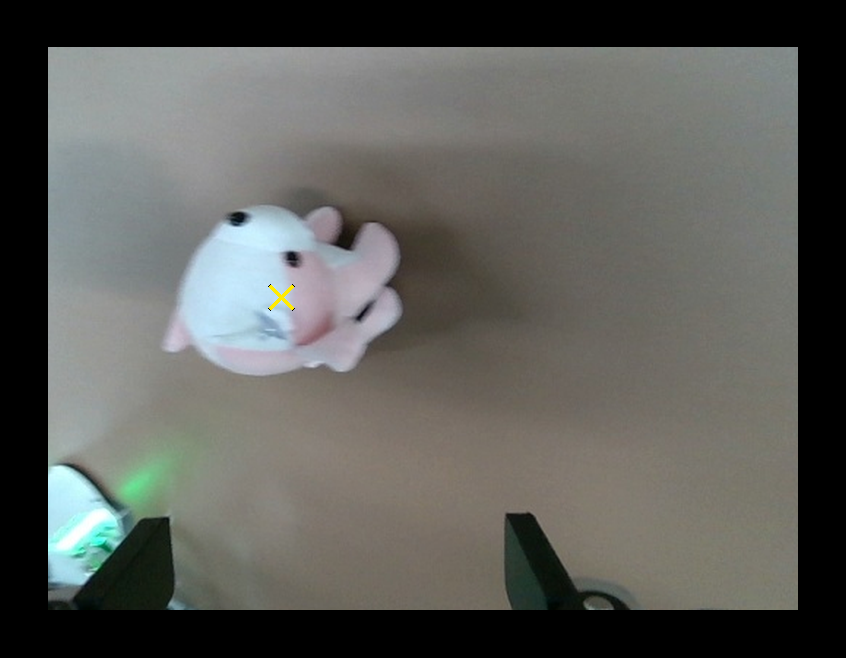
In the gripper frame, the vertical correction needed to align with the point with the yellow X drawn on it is 5.1 centimetres up.
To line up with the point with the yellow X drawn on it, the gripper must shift left.
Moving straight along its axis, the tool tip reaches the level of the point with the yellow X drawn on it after 19.2 centimetres.
